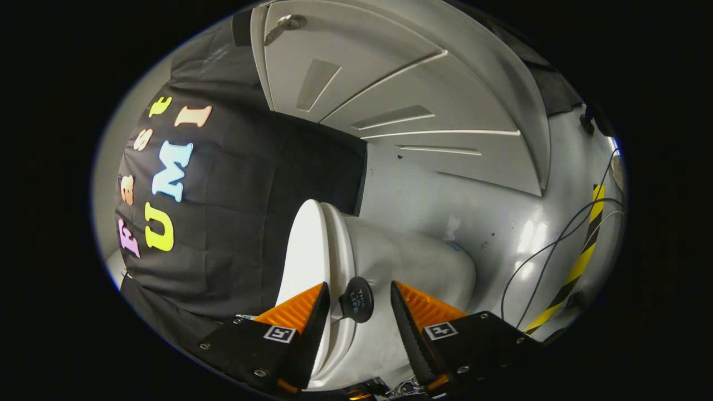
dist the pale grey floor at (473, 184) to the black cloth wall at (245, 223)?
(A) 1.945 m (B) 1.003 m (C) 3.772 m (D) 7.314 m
(B) 1.003 m

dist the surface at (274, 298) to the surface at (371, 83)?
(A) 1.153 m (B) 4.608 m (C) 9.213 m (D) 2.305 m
(A) 1.153 m

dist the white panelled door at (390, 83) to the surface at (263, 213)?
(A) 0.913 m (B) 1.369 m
(A) 0.913 m

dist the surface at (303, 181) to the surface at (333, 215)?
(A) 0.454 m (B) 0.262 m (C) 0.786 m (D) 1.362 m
(C) 0.786 m

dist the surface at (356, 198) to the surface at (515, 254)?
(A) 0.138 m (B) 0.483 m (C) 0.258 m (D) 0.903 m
(D) 0.903 m

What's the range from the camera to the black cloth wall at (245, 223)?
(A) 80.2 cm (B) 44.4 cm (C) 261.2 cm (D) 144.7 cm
(A) 80.2 cm

